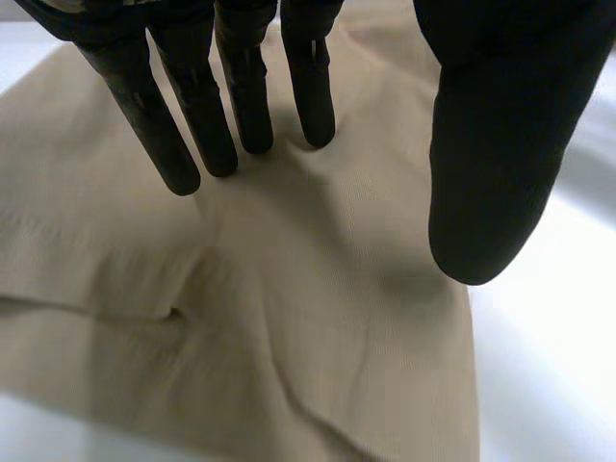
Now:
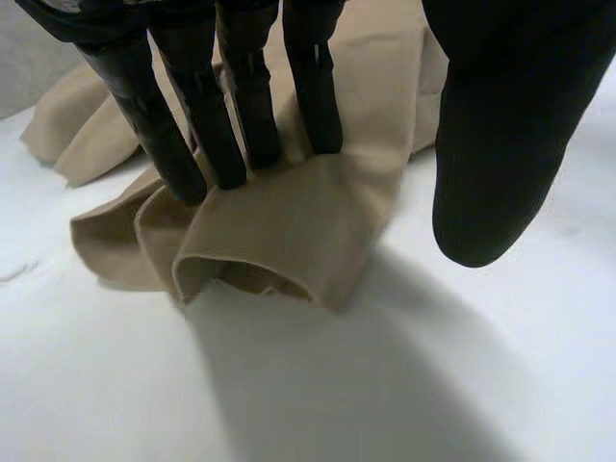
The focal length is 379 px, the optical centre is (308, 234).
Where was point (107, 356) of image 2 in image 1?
out of view
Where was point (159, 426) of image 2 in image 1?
out of view
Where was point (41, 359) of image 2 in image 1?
out of view
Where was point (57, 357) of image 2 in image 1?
out of view
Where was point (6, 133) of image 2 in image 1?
out of view
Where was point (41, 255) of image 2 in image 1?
out of view
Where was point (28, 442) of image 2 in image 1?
out of view
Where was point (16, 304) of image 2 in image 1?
out of view
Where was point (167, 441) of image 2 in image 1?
out of view
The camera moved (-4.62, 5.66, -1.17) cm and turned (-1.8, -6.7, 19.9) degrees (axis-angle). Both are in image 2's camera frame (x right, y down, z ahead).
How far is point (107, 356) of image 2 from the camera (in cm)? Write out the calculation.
In image 1: out of view, so can't triangulate
Depth ~ 17.3 cm
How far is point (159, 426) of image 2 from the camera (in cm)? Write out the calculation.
In image 1: out of view, so can't triangulate
Depth ~ 14.5 cm
